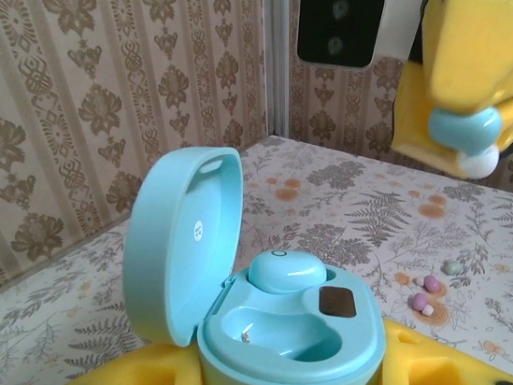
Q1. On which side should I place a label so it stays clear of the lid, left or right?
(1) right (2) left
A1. (1) right

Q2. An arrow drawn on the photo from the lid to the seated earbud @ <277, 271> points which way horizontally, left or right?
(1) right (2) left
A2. (1) right

